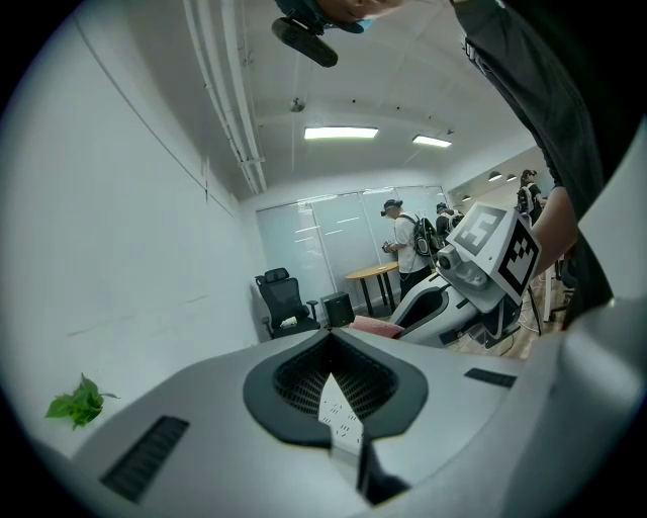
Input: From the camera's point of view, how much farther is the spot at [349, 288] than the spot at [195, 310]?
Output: 7.2 feet, approximately.
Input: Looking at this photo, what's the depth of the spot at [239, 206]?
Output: About 8.7 feet from the camera.
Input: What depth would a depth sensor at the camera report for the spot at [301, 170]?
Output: Estimated at 9.8 feet.
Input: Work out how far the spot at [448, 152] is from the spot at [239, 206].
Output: Approximately 20.6 feet.
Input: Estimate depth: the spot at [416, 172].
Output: 12.2 feet, roughly.
